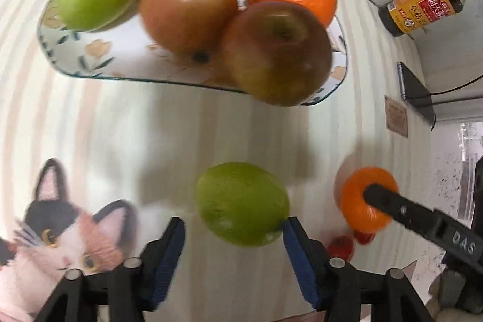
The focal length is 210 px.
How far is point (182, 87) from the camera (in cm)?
14.9
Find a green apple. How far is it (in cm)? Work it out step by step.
Pixel: (241, 202)
Opposite edges: (225, 239), (257, 166)
Size in pixels = √((257 - 225)² + (239 - 166)²) = 80 px
Actual size ≈ 4.5 cm
Depth = focal length × actual size / size in pixels = 210 × 4.5 / 80 = 11.8 cm
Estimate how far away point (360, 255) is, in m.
0.213
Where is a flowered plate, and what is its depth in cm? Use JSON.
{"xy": [117, 51], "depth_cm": 12.4}
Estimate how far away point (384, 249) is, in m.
0.233
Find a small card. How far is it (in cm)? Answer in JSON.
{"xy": [396, 114], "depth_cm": 23.7}
